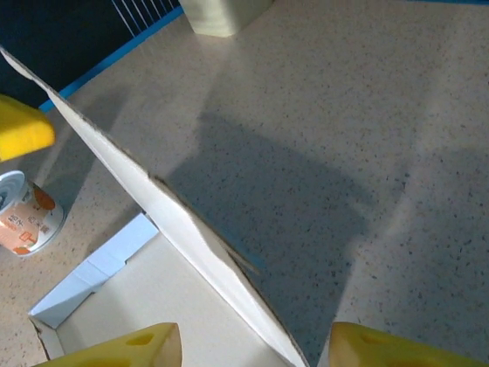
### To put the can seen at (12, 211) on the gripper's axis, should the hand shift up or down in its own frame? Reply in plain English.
To aim directly at the can seen at (12, 211), the end effector must shift, in its own frame, down.

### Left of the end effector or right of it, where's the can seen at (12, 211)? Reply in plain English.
To reach the can seen at (12, 211), the hand has to go left.

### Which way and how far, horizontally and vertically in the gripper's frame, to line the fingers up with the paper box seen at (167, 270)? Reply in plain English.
The in-plane displacement from the gripper axis to the paper box seen at (167, 270) amounts to 7.5 centimeters to the left and 10.7 centimeters down.

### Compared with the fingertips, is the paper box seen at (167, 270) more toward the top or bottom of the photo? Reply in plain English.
The paper box seen at (167, 270) is closer to the top edge than the fingertips.

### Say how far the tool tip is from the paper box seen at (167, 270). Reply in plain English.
The straight-line distance between the gripper tips and the paper box is 22.4 centimeters.

